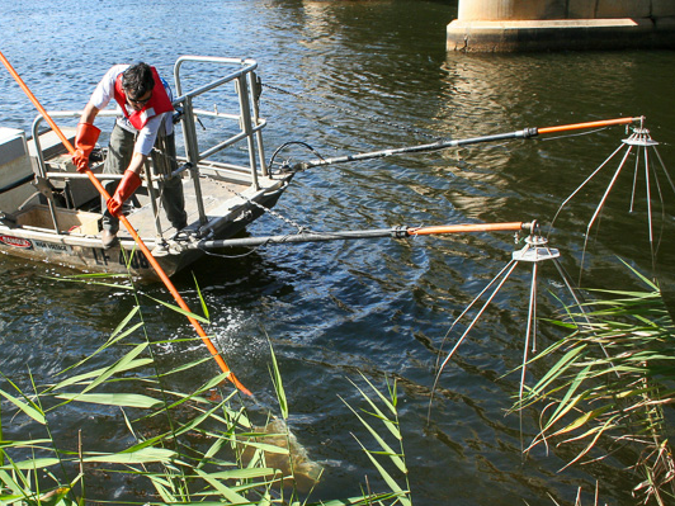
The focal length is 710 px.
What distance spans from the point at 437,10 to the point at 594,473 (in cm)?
2362

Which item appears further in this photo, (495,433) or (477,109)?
(477,109)

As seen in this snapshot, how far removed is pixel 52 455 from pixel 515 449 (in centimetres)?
376

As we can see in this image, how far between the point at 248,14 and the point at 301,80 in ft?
32.3

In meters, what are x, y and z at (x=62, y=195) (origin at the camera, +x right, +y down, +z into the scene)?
(-3.59, -0.75, 9.25)

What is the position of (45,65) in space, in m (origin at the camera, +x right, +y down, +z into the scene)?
(-7.76, -4.99, 18.81)

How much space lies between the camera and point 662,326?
16.8 feet

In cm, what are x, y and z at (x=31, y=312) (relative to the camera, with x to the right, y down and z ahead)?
(-344, 67, 795)

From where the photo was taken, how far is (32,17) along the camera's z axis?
25039mm

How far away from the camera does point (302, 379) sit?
670 centimetres

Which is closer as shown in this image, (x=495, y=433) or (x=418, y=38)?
(x=495, y=433)

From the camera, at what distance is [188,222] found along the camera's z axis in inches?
319

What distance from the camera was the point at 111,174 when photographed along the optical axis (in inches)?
304

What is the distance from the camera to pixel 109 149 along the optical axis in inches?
302

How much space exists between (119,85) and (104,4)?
2261 centimetres

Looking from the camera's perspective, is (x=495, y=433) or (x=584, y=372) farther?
(x=495, y=433)

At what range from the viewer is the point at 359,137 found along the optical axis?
13.2 metres

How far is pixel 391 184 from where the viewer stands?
11128 mm

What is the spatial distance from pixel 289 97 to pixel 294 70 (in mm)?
2607

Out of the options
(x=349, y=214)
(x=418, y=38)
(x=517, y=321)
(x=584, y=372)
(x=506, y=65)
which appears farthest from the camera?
(x=418, y=38)

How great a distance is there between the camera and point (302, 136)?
1350cm

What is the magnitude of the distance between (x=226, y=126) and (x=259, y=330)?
786 centimetres

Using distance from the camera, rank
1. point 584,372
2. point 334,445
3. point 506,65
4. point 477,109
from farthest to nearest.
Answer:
point 506,65 → point 477,109 → point 334,445 → point 584,372
